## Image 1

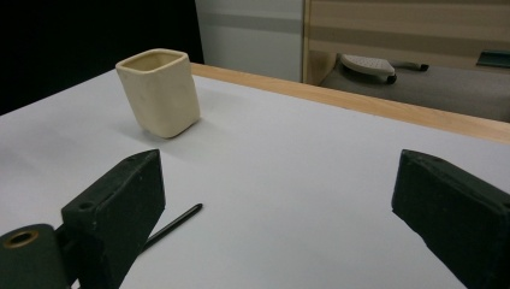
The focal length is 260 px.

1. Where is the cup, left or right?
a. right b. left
b
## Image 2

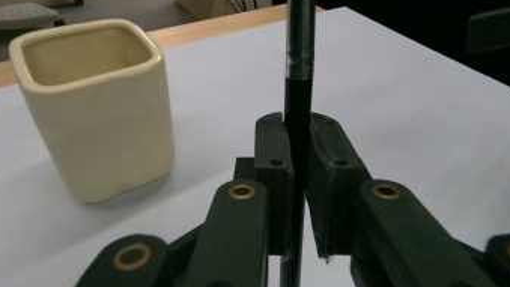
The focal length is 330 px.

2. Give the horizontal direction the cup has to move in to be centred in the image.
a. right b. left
a
